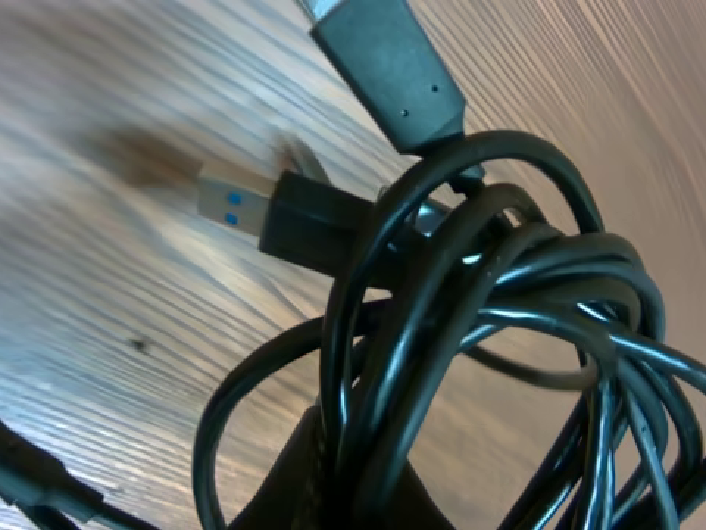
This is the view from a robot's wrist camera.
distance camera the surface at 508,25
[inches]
About 9.5 inches from the camera.
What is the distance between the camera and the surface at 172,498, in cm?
The depth is 22.4 centimeters.
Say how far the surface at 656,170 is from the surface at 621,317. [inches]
Approximately 10.8 inches.
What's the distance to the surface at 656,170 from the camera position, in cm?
Close to 32.1 centimeters.
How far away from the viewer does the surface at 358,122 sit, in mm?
I'd say 219 millimeters.
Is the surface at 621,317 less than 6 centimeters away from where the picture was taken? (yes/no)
no
